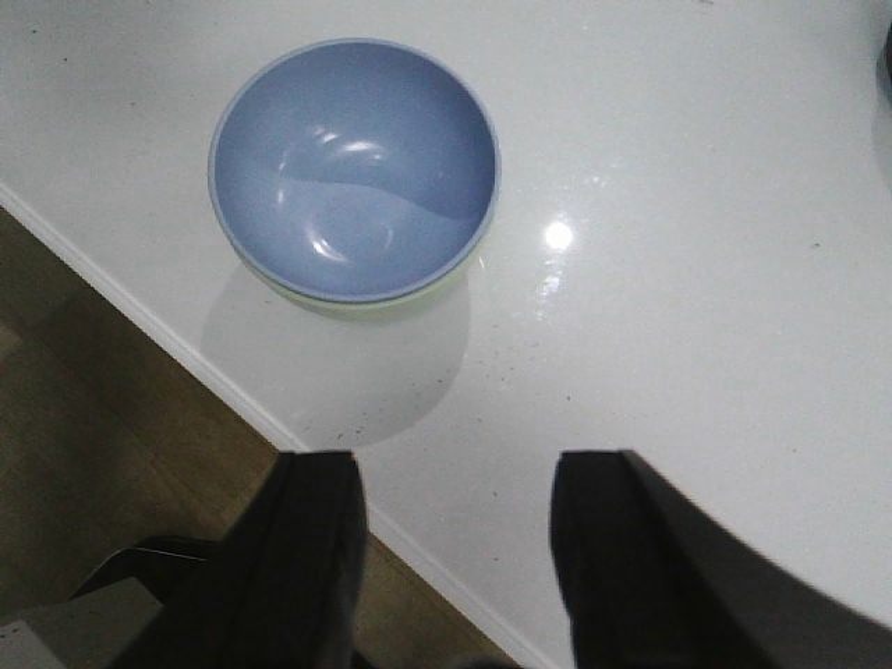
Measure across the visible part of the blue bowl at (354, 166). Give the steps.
Actual span ~ 13.4 cm
Edge pixels: (209, 171), (496, 171)
Span in pixels = 496 - 209 = 287 px
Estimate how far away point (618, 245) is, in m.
0.386
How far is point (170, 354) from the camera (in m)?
0.383
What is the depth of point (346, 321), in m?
0.366
